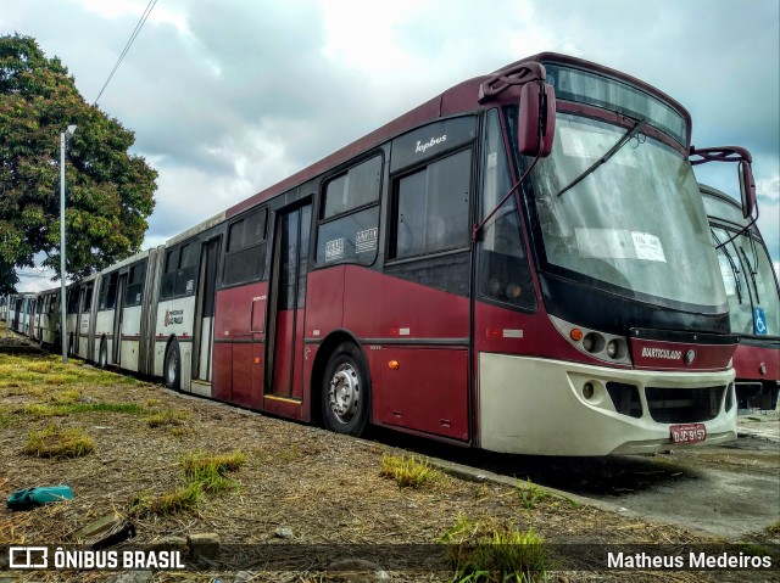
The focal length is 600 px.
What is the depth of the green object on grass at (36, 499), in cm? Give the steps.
Opposite edges: (6, 503), (72, 490)
Actual size ~ 34.9 cm
Apparent size = sqrt((72 - 6)**2 + (503 - 490)**2) = 67 px
Depth = focal length * actual size / apparent size = 600 * 34.9 / 67 = 312.5 cm
